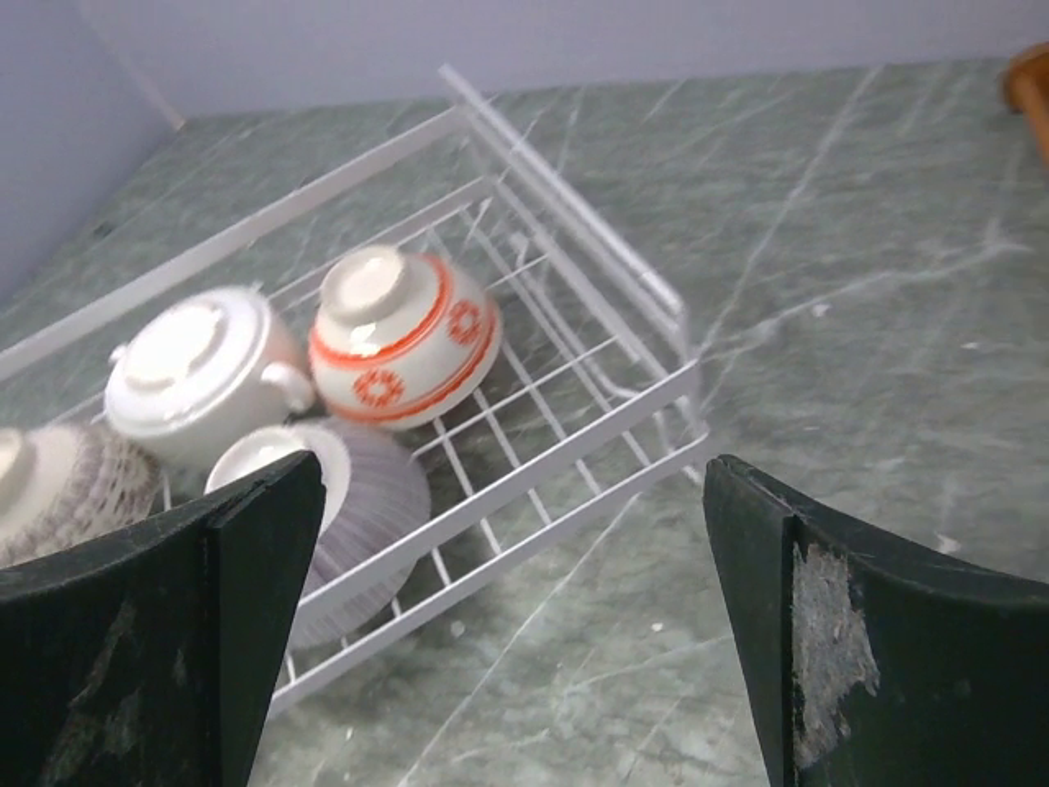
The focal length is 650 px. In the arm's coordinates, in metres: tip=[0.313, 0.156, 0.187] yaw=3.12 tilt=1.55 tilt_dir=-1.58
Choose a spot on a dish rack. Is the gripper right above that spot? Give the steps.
Dish rack: pixel (581, 446)
Spot straight below the gripper: (645, 667)
Error right in the image ≈ -0.003 m
Error up in the image ≈ 0.053 m
Image right, in the arm's axes = (cos(yaw), sin(yaw)) = (cos(3.12), sin(3.12)) = (-1.000, 0.022)
Image up, in the arm's axes = (-sin(yaw), cos(yaw)) = (-0.022, -1.000)
Move = error right × image right + error up × image up = -0.003 × (-1.000, 0.022) + 0.053 × (-0.022, -1.000) = (0.002, -0.053) m
New position = tip + move = (0.313, 0.156) + (0.002, -0.053) = (0.315, 0.103) m
Distance to move = √(0.002² + (-0.053)²) = 0.053 m
Lined up (within 0.02 m)? 0.053 ≥ 0.02, so no
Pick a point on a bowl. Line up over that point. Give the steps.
Bowl: pixel (405, 335)
Spot straight below the gripper: (645, 667)
Error right in the image ≈ -0.093 m
Error up in the image ≈ 0.144 m
Image right, in the arm's axes = (cos(yaw), sin(yaw)) = (cos(3.12), sin(3.12)) = (-1.000, 0.022)
Image up, in the arm's axes = (-sin(yaw), cos(yaw)) = (-0.022, -1.000)
Move = error right × image right + error up × image up = -0.093 × (-1.000, 0.022) + 0.144 × (-0.022, -1.000) = (0.090, -0.146) m
New position = tip + move = (0.313, 0.156) + (0.090, -0.146) = (0.403, 0.010) m
Distance to move = √(0.090² + (-0.146)²) = 0.172 m
Lined up already (within 0.02 m)? 0.172 ≥ 0.02, so no
